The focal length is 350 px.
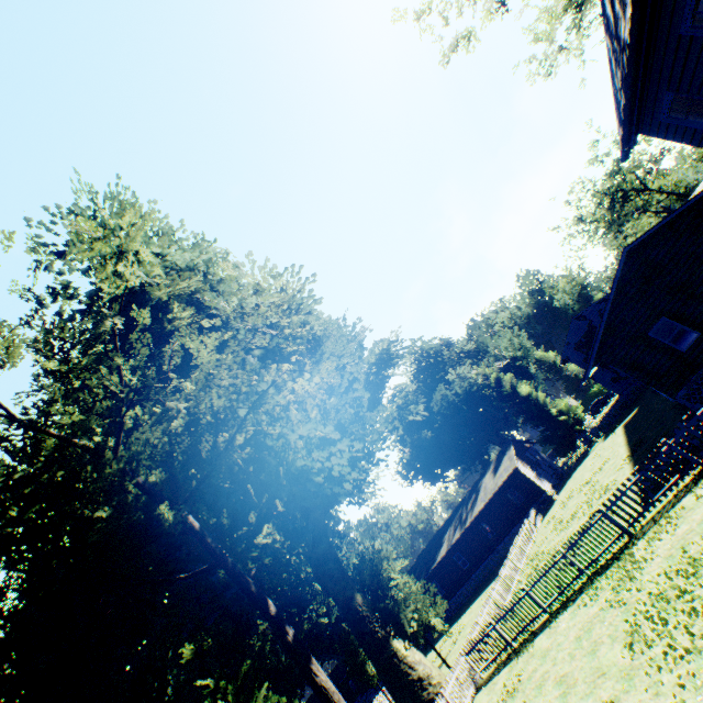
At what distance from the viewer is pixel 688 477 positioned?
1258cm

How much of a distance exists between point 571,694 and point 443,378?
175 feet

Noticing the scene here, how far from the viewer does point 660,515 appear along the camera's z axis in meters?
12.2

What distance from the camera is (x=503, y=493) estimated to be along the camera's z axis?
3656cm

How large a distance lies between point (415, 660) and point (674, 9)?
1136 inches

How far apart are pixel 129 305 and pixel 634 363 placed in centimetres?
2588

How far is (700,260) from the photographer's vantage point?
1625 centimetres

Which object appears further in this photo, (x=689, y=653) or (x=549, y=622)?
(x=549, y=622)

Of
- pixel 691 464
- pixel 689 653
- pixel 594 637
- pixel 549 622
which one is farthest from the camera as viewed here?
pixel 549 622

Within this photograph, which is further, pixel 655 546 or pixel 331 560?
pixel 331 560

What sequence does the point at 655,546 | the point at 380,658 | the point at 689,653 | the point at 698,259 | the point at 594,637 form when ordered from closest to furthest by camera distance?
the point at 689,653
the point at 594,637
the point at 655,546
the point at 698,259
the point at 380,658

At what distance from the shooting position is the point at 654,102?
23.5 ft

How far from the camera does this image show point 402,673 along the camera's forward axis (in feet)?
69.2

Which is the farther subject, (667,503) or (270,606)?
(667,503)

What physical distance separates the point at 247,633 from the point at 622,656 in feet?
96.5

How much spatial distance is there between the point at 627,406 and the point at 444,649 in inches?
1117

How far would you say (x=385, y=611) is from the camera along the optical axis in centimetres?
1980

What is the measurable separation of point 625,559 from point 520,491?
25.7m

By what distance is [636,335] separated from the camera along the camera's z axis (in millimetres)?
17562

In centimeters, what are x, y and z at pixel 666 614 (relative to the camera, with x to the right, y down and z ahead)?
(755, 631, 843)

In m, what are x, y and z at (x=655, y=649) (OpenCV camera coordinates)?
(6.84, 6.71, 7.91)

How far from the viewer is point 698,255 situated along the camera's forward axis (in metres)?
16.3

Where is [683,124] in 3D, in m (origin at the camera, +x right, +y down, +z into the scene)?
(6.91, -4.71, 7.30)
